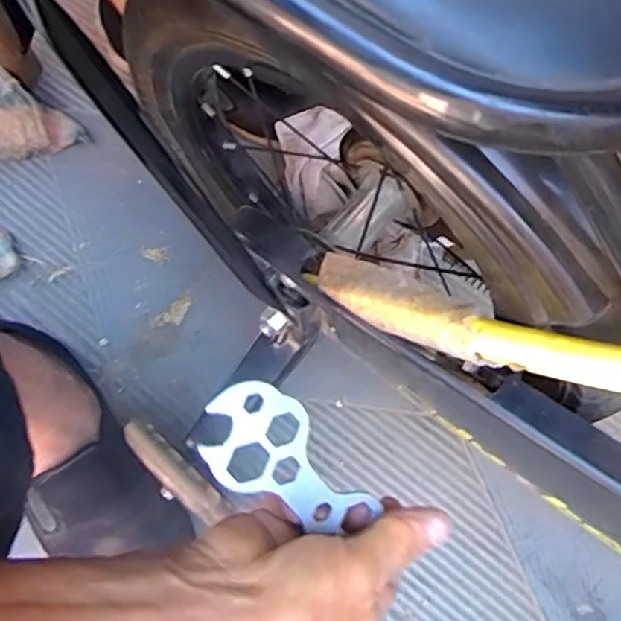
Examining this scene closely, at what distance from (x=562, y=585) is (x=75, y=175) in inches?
21.40

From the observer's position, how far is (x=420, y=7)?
0.119 m

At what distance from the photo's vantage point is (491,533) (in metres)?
0.463

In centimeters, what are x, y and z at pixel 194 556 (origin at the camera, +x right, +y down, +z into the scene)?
(-4.4, 9.4, 22.8)

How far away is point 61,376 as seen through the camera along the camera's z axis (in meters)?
0.410

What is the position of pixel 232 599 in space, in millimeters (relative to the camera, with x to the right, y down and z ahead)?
(-28, 104, 214)

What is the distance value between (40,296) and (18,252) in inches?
1.82

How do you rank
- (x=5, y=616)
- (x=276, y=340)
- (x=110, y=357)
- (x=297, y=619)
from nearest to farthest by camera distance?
(x=5, y=616)
(x=297, y=619)
(x=276, y=340)
(x=110, y=357)

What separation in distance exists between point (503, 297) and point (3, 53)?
1.739 ft

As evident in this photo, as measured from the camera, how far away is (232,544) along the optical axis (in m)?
0.237

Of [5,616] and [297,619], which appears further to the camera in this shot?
[297,619]

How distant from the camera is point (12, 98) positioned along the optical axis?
54.2cm

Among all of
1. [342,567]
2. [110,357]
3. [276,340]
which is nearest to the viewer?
[342,567]

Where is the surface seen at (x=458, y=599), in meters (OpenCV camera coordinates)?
(0.111, 0.217, 0.447)

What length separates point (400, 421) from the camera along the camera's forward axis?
488 mm

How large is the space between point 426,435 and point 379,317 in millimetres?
248

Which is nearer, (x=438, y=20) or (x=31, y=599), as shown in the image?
(x=438, y=20)

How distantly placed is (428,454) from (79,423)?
0.267m

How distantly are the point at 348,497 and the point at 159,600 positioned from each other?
9.7 cm

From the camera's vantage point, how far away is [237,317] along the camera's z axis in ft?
1.686

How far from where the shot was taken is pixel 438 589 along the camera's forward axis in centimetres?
44.9

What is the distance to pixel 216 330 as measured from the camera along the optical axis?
1.682 feet

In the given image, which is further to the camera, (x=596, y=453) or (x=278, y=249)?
(x=278, y=249)
